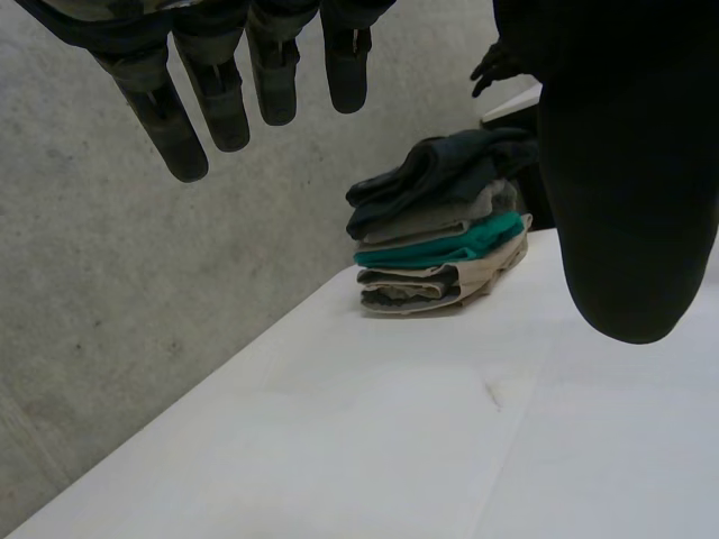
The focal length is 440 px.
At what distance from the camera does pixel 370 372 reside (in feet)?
1.735

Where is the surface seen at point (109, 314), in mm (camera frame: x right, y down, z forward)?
(-365, 61, 638)

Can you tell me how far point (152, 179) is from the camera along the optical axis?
0.705 meters

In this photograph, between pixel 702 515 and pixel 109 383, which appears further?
pixel 109 383

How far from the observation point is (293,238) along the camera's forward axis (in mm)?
918

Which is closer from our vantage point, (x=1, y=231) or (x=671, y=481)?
(x=671, y=481)

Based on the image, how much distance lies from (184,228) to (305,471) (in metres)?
0.486

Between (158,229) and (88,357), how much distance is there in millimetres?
218

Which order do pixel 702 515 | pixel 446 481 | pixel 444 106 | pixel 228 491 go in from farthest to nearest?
1. pixel 444 106
2. pixel 228 491
3. pixel 446 481
4. pixel 702 515

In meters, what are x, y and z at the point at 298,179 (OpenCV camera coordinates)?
(-0.133, -0.202, 0.944)

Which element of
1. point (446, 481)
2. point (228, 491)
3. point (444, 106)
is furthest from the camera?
point (444, 106)

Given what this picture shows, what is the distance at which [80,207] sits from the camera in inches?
24.53

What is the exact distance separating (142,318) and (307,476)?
410mm

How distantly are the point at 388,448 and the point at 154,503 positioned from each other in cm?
26.1

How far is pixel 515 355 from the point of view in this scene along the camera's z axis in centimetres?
44.8

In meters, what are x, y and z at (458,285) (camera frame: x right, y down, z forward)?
(0.124, 0.016, 0.557)

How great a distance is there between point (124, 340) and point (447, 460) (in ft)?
1.692

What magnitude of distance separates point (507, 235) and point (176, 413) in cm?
54.6

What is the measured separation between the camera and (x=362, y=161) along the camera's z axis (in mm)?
1117

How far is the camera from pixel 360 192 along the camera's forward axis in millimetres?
616

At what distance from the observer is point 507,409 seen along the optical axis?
15.00 inches

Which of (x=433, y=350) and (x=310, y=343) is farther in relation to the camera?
(x=310, y=343)

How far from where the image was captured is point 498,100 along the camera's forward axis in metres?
1.837
